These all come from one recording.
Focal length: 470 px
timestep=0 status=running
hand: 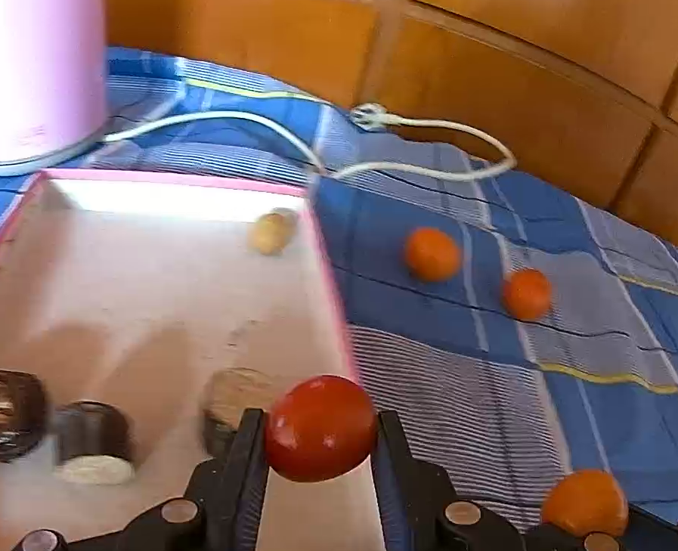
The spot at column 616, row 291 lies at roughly four hundred nine millimetres from the camera.
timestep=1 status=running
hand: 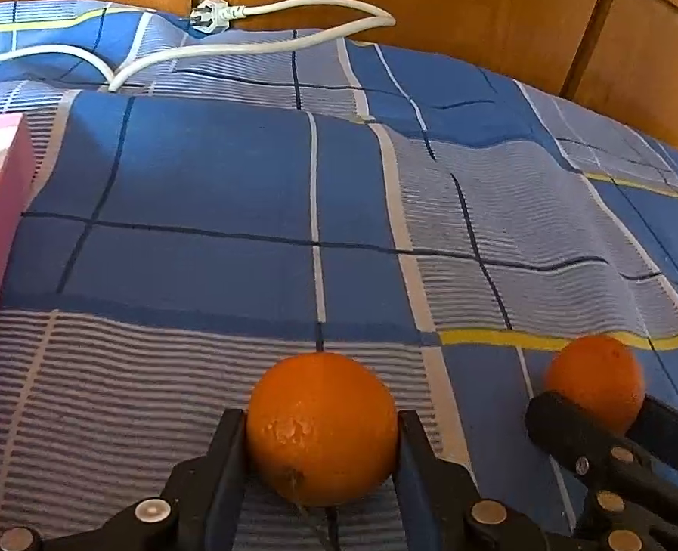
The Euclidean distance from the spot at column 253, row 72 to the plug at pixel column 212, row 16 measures one hundred seven millimetres.
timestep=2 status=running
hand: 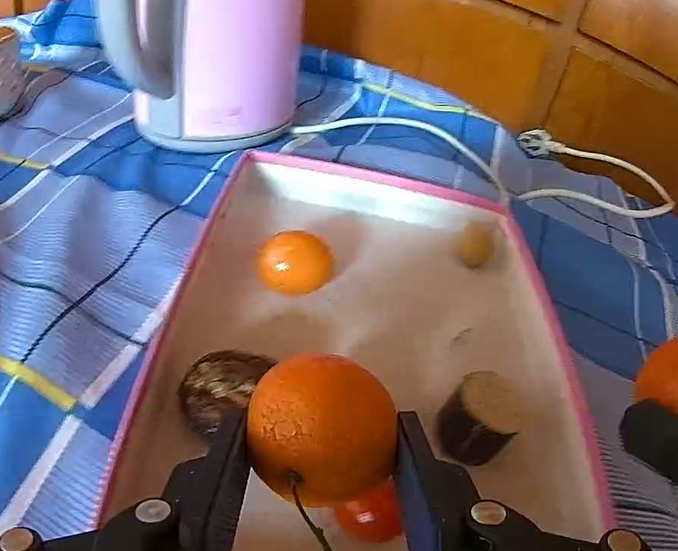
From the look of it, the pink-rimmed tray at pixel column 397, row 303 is two hundred fifty-eight millimetres from the camera.
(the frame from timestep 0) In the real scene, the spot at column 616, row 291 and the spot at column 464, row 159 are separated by two hundred nineteen millimetres, point to point.
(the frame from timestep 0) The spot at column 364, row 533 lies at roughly one hundred seventy millimetres from the camera.
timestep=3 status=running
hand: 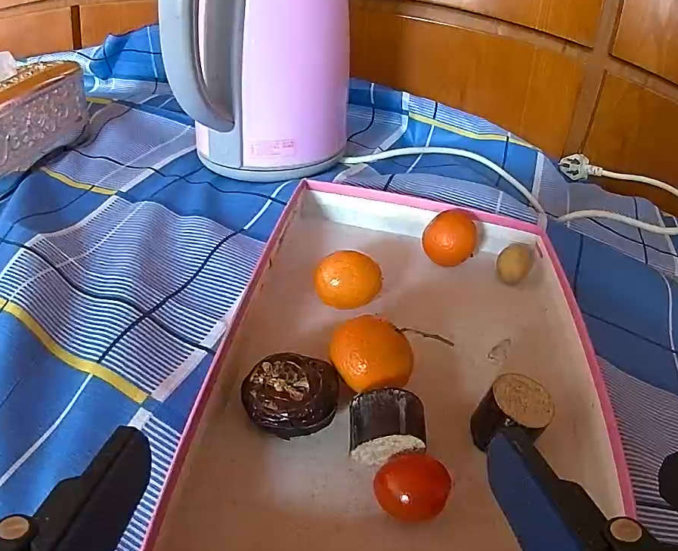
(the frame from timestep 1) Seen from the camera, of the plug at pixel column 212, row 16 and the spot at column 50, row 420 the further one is the plug at pixel column 212, row 16.
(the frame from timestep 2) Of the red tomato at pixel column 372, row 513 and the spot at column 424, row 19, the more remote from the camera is the spot at column 424, row 19.
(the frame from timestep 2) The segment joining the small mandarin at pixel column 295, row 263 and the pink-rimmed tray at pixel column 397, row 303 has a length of sixty-six millimetres.
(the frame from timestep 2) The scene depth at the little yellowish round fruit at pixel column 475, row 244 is two hundred ninety-two millimetres.
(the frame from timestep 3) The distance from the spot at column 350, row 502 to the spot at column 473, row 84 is four hundred eighty-one millimetres.
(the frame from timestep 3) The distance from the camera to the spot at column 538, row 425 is one hundred eighty-eight millimetres.
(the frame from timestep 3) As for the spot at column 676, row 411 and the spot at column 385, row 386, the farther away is the spot at column 676, row 411.
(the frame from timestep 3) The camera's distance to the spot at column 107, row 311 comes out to two hundred forty-five millimetres.
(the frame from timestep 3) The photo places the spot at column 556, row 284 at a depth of two hundred eighty-six millimetres.
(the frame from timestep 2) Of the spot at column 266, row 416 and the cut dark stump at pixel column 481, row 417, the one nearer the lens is the spot at column 266, row 416.
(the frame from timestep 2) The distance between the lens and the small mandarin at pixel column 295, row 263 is two hundred twenty-eight millimetres.
